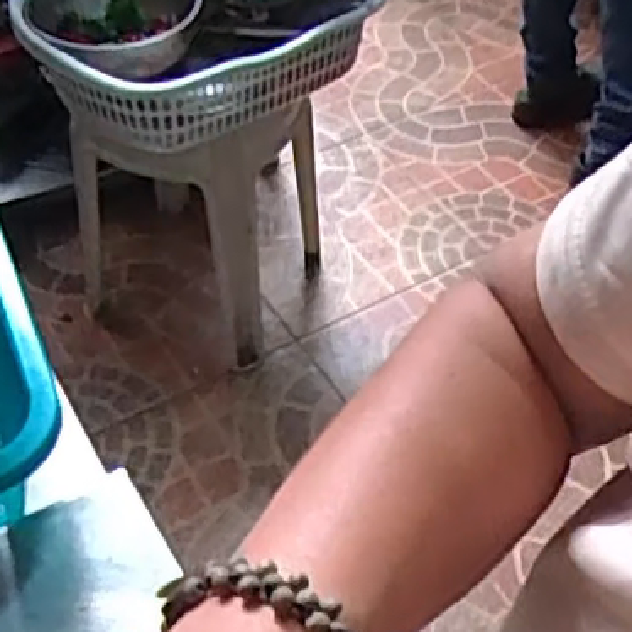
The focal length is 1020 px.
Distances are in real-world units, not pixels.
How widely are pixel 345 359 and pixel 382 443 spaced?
131.4 centimetres

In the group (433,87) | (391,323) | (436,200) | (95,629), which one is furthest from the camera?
(433,87)

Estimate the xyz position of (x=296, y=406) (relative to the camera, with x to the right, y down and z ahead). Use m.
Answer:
(-0.030, 0.137, 1.574)

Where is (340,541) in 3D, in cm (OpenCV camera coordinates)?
(0.6, 5.9, 27.2)

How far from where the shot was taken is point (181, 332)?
164.7 cm

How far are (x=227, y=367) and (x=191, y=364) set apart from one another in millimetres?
59

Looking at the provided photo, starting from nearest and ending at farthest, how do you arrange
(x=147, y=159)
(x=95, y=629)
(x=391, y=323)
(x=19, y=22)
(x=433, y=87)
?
(x=95, y=629), (x=19, y=22), (x=147, y=159), (x=391, y=323), (x=433, y=87)

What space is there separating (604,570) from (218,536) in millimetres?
1188

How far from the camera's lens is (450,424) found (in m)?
0.310

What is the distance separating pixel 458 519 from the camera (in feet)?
0.978

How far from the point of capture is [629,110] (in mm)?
1861

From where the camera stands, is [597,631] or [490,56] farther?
[490,56]

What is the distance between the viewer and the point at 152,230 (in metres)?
1.780

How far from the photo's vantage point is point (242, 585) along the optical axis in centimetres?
25.4

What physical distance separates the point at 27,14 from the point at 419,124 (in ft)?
3.140

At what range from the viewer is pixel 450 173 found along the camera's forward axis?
1.911 meters

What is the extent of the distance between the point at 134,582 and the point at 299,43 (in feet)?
2.975

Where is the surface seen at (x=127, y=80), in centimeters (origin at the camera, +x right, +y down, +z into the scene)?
(-21.8, -27.2, 116.7)

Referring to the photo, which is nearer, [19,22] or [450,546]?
[450,546]

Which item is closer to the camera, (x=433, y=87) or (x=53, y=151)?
(x=53, y=151)

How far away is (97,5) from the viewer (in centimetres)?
123.9

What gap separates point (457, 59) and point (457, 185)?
382mm

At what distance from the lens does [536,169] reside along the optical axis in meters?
1.935
